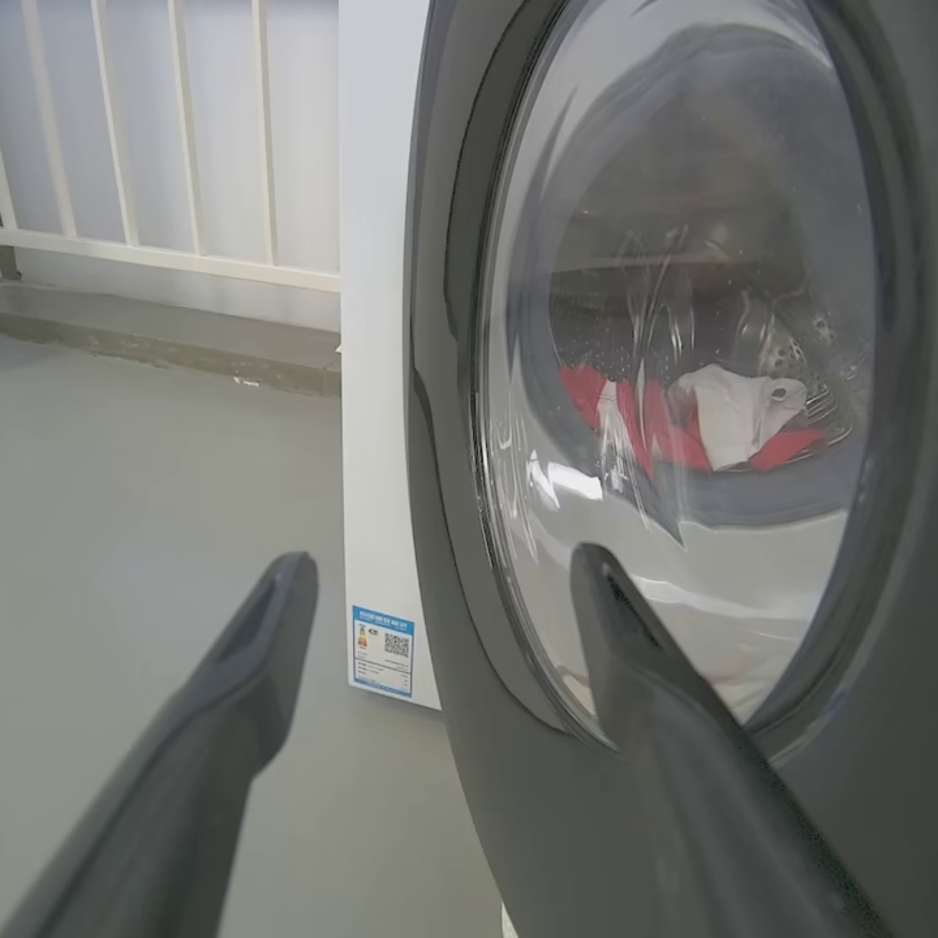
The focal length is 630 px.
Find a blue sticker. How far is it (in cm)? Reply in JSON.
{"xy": [382, 649], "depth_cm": 62.0}
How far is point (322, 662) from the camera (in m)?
0.702
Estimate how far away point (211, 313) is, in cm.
132.6
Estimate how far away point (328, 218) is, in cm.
110.6
